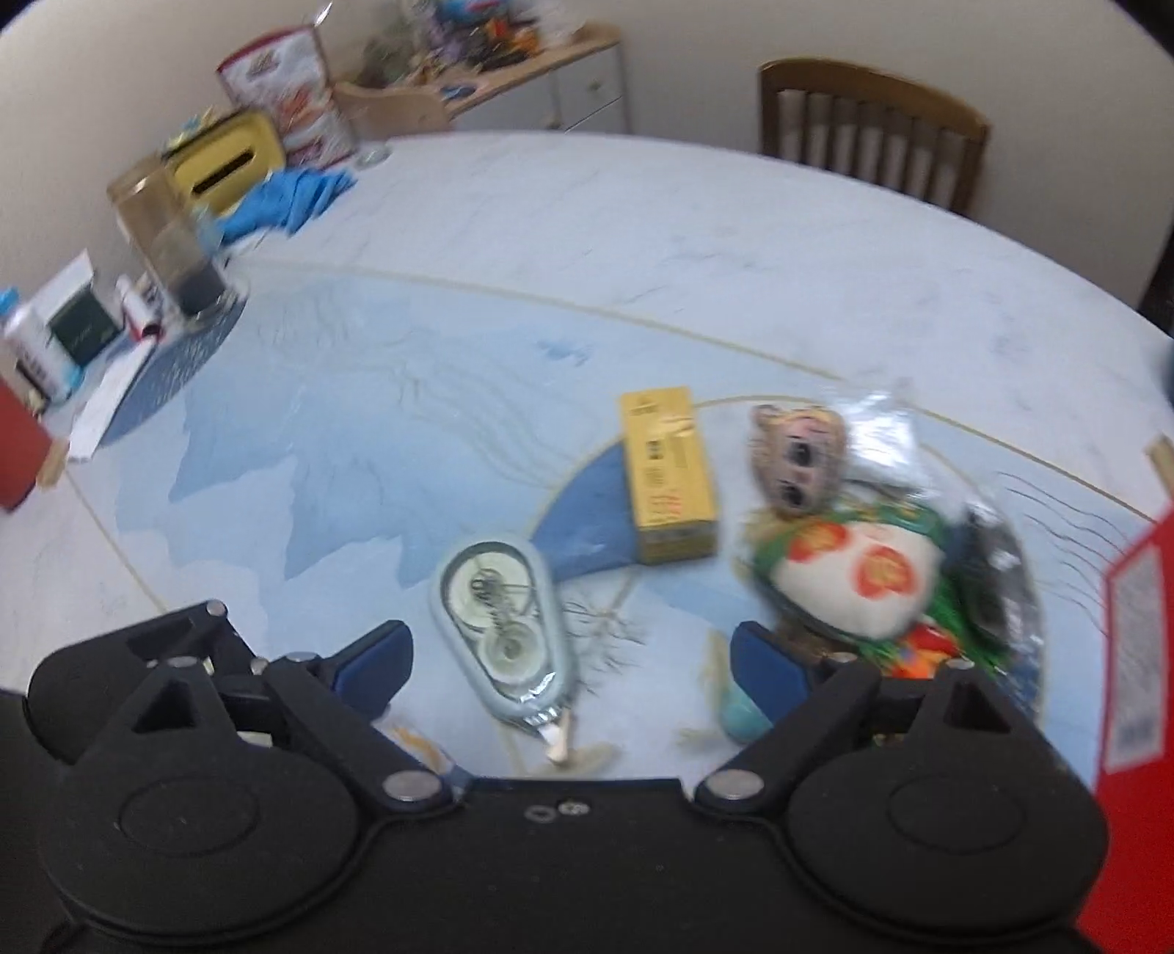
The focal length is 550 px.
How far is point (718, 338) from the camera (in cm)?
30.3
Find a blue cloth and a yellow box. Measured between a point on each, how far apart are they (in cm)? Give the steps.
Blue cloth: at (291, 197), depth ≈ 48.6 cm
Yellow box: at (674, 508), depth ≈ 20.7 cm
Difference in the image plane ≈ 49.8 cm
Depth difference = 48.6 − 20.7 = 27.9 cm
Total distance = √(difference in the image plane² + depth difference²) = √(49.8² + 27.9²) = 57.1 cm
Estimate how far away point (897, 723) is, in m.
0.077
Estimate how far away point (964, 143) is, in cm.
65.8
